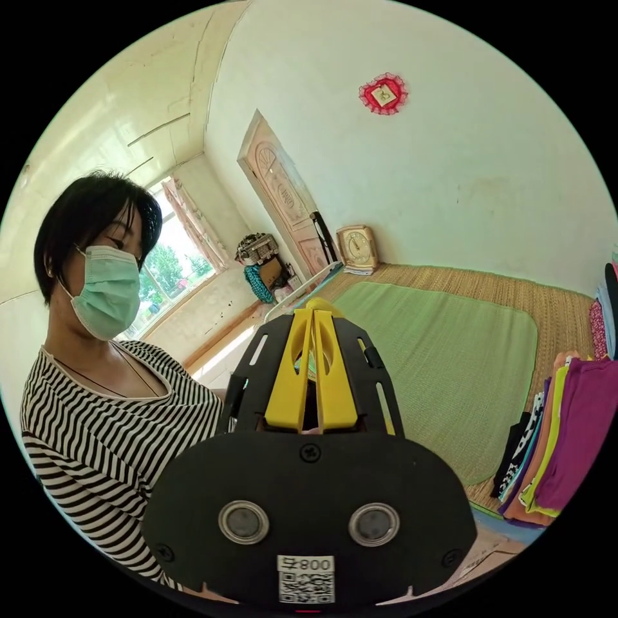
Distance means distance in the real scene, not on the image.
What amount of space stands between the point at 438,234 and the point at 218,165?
3.775 m

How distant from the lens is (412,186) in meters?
0.797

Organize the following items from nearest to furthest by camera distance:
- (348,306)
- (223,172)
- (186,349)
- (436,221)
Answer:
(436,221), (348,306), (223,172), (186,349)

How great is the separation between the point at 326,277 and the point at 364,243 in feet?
1.705

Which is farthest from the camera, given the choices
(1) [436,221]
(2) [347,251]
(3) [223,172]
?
(3) [223,172]

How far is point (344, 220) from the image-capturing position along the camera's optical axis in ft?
4.739

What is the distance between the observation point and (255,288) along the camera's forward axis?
3363 millimetres

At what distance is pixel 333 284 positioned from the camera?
1.578m

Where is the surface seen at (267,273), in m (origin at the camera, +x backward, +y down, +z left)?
(-3.021, -0.712, 0.750)

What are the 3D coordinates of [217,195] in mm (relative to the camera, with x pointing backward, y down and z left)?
(-2889, -2404, 1869)

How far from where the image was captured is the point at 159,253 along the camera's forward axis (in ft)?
9.011

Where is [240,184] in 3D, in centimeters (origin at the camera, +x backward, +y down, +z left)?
(-240.9, -216.3, 116.8)

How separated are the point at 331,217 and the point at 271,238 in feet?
5.035

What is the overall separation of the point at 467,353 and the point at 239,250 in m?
3.078

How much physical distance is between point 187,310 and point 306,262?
261.2 cm

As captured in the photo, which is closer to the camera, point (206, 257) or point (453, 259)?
point (453, 259)

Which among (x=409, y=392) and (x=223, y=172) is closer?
(x=409, y=392)

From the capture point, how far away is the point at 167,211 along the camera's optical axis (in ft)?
8.524

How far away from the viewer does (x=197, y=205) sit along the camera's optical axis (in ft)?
9.046

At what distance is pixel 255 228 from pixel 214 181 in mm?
1415

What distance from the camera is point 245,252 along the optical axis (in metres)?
2.657

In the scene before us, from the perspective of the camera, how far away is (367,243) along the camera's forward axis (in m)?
1.324

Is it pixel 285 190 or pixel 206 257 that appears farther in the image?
pixel 206 257
